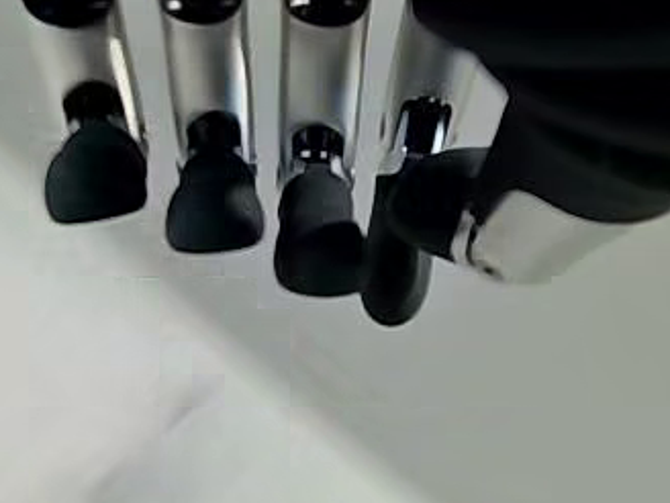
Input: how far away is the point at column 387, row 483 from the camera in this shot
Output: 500 millimeters
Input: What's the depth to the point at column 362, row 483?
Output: 482 millimeters
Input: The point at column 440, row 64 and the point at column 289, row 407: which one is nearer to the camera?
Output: the point at column 440, row 64
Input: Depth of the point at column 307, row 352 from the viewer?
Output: 528 millimeters
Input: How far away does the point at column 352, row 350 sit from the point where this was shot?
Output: 537 millimeters
